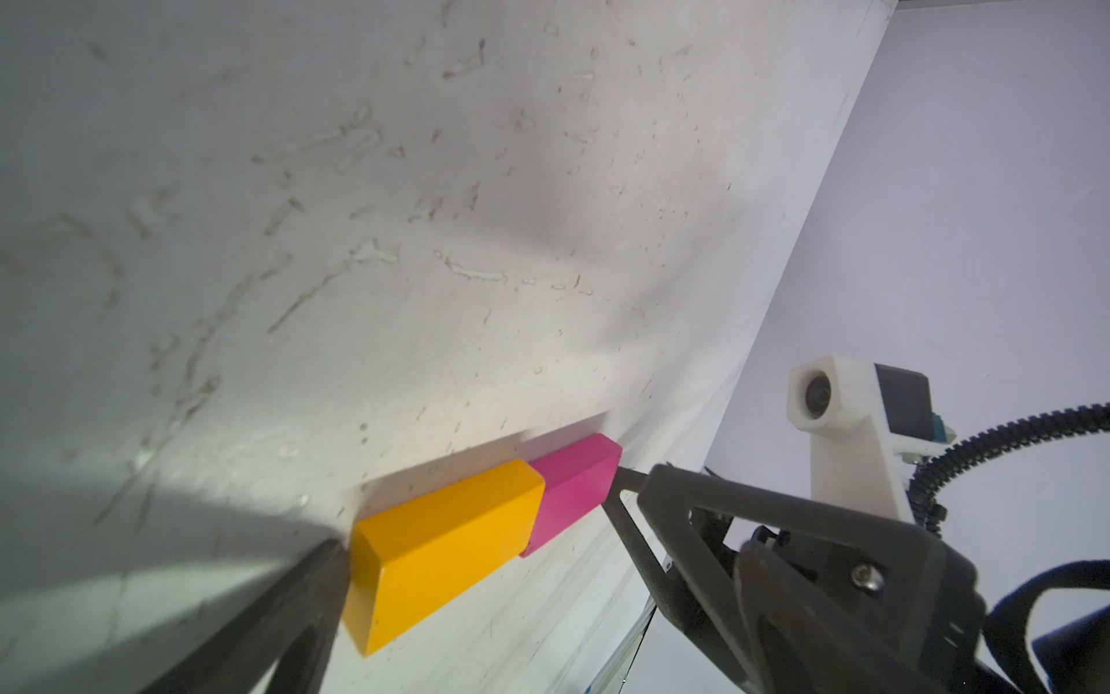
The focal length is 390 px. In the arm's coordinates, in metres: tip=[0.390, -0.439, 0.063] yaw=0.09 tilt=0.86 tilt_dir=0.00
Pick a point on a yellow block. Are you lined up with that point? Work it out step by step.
Yellow block: pixel (437, 543)
Where the gripper would land if lowered vertically: (469, 494)
Error right in the picture ≈ -0.014 m
Error up in the picture ≈ 0.000 m
Picture right, in the arm's axes = (cos(yaw), sin(yaw)) = (cos(0.09), sin(0.09)) = (0.996, 0.090)
Picture up, in the arm's axes = (-sin(yaw), cos(yaw)) = (-0.090, 0.996)
Move = error right × picture right + error up × picture up = -0.014 × (0.996, 0.090) + 0.000 × (-0.090, 0.996) = (-0.014, -0.001) m
Goal = tip + move = (0.390, -0.439) + (-0.014, -0.001) = (0.376, -0.440) m
Length of the move = √((-0.014)² + (-0.001)²) = 0.014 m
Lined up (within 0.02 m)? 0.014 < 0.02, so yes
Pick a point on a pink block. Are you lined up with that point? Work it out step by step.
Pink block: pixel (580, 468)
Where the gripper would land if lowered vertically: (469, 494)
Error right in the picture ≈ 0.050 m
Error up in the picture ≈ -0.029 m (measured in the arm's xy plane; from this camera angle, the point appears above the landing spot)
Picture right, in the arm's axes = (cos(yaw), sin(yaw)) = (cos(0.09), sin(0.09)) = (0.996, 0.090)
Picture up, in the arm's axes = (-sin(yaw), cos(yaw)) = (-0.090, 0.996)
Move = error right × picture right + error up × picture up = 0.050 × (0.996, 0.090) + (-0.029) × (-0.090, 0.996) = (0.052, -0.024) m
Goal = tip + move = (0.390, -0.439) + (0.052, -0.024) = (0.442, -0.463) m
Length of the move = √(0.052² + (-0.024)²) = 0.057 m
Lined up (within 0.02 m)? 0.057 ≥ 0.02, so no
